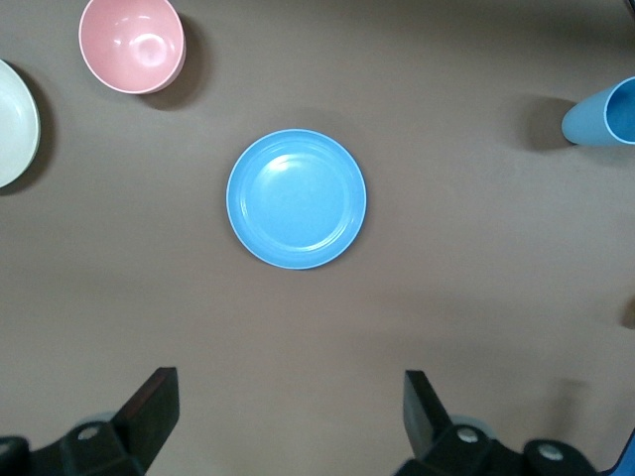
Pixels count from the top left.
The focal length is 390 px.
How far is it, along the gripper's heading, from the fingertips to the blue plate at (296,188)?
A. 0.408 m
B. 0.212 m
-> A.
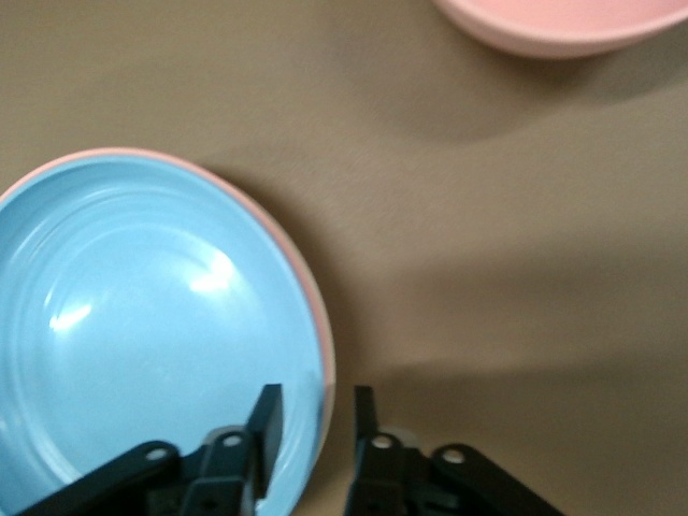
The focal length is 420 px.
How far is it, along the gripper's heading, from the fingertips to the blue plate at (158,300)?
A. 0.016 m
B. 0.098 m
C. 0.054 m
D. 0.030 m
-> C.
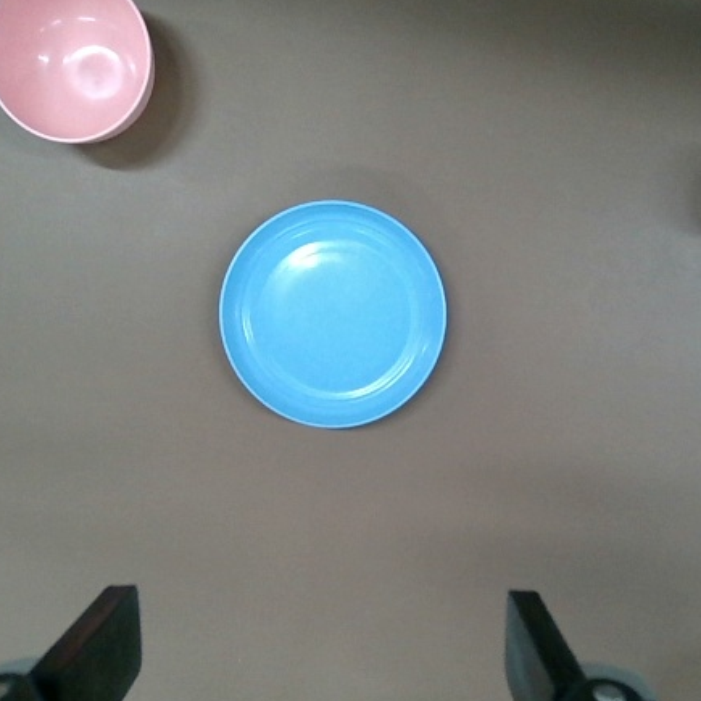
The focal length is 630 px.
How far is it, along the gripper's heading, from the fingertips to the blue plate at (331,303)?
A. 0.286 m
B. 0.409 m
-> B.
